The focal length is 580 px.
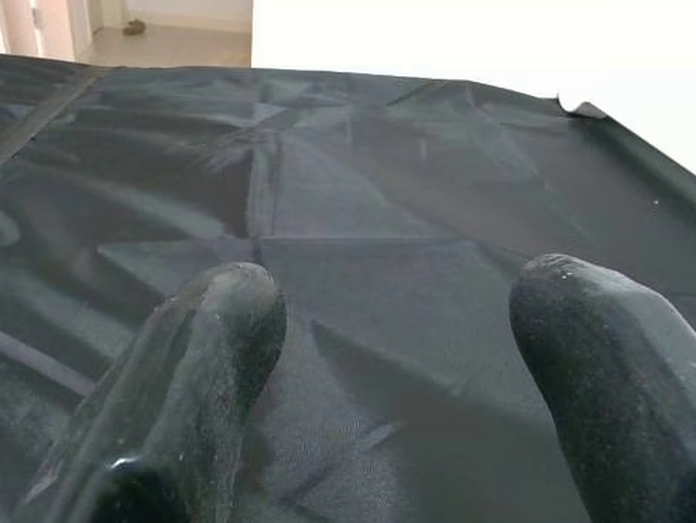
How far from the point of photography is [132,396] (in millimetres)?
63

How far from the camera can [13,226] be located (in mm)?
236

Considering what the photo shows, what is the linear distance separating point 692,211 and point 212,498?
0.389m

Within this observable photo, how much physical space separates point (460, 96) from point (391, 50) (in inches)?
3.09

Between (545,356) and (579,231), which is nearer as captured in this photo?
(545,356)

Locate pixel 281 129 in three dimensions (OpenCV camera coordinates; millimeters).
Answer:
(-44, -89, 383)

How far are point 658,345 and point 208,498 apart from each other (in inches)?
2.16

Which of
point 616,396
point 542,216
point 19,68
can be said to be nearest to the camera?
point 616,396

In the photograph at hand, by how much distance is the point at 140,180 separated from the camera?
0.289 meters

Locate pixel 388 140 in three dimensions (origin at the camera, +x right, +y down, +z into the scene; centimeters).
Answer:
(2.9, -8.5, 40.2)

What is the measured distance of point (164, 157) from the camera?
318 millimetres

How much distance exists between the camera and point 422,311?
220 mm

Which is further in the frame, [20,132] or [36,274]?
[20,132]

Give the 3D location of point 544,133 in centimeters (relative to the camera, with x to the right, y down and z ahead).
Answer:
(16.1, -10.5, 47.0)

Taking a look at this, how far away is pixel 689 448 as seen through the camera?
57 millimetres

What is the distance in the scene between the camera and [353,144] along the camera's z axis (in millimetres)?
382

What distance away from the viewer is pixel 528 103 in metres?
0.545

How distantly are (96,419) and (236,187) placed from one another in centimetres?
24.4

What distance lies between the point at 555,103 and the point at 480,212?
304 millimetres

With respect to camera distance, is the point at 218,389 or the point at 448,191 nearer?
the point at 218,389

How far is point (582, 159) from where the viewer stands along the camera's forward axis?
1.405ft

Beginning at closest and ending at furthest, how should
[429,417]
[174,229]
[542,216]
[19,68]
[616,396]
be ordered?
[616,396], [429,417], [174,229], [542,216], [19,68]

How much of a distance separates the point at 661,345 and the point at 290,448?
0.111 m
